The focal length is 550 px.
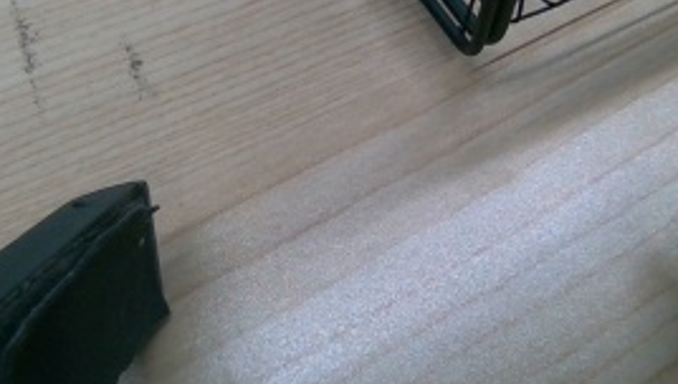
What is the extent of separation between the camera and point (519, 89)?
116 mm

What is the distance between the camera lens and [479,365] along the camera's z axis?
0.09m

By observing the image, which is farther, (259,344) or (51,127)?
(51,127)

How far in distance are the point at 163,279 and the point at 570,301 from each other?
7.4 cm

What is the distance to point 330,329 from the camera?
9.8 cm

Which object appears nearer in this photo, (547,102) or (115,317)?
(115,317)

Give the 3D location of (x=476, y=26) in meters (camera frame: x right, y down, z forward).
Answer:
(0.027, -0.032, 0.103)

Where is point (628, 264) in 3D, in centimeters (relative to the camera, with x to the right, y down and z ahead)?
(5.4, 1.3, 9.9)

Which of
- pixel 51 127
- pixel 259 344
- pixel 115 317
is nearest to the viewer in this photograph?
pixel 115 317

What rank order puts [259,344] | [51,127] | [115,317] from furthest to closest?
[51,127]
[259,344]
[115,317]

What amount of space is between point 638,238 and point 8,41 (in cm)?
14.3

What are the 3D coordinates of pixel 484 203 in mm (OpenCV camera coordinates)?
(28, 2, 106)

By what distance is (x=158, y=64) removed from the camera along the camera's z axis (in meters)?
0.12

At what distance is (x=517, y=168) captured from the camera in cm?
10.9

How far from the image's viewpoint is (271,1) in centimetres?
13.0

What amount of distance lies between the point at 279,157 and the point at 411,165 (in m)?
0.03

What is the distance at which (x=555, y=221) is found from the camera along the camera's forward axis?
0.341 ft

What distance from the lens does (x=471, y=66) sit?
119 mm

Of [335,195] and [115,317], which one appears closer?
[115,317]

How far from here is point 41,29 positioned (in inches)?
5.11

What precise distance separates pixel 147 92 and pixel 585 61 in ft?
0.32

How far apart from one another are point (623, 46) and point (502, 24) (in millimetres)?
39

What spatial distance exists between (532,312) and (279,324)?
45 mm
